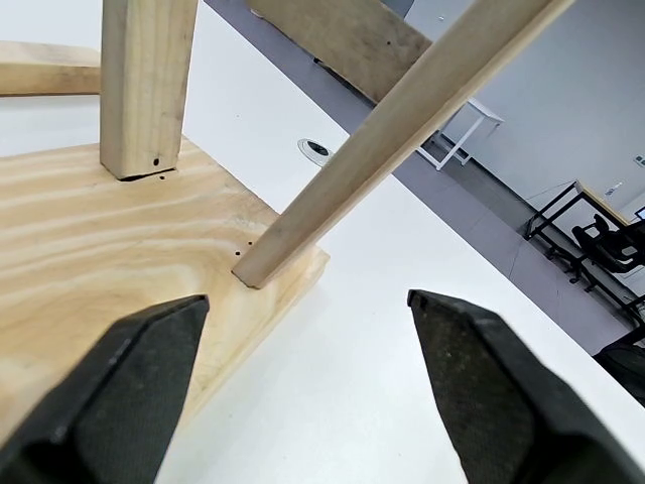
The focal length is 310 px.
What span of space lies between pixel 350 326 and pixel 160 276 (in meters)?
0.120

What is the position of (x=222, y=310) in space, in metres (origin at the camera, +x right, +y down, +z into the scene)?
(-0.044, 0.020, 0.137)

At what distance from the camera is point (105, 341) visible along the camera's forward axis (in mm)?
64

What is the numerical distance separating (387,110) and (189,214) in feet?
0.375

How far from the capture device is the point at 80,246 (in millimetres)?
124

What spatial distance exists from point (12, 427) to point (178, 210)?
0.359 ft

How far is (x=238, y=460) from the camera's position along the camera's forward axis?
128mm

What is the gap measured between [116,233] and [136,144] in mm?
48

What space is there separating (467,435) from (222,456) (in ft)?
0.333

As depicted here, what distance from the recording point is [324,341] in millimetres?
187

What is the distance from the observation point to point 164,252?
141 millimetres

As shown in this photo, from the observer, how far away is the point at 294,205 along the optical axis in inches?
4.92

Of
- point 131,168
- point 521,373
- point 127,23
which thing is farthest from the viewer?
point 131,168

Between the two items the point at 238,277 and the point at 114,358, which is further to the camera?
the point at 238,277

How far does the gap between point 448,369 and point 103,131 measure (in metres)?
0.177

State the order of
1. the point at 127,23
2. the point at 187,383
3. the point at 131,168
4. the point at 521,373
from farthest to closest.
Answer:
the point at 131,168 → the point at 127,23 → the point at 187,383 → the point at 521,373

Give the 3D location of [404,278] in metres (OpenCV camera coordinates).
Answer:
(0.075, 0.013, 0.271)

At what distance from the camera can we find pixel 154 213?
0.500ft

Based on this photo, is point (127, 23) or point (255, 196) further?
point (255, 196)

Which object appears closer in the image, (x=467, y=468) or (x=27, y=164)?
(x=467, y=468)

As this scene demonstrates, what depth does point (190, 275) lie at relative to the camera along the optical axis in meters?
0.140

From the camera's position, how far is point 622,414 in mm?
291

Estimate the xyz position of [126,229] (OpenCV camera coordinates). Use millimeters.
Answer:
(-88, -16, 139)
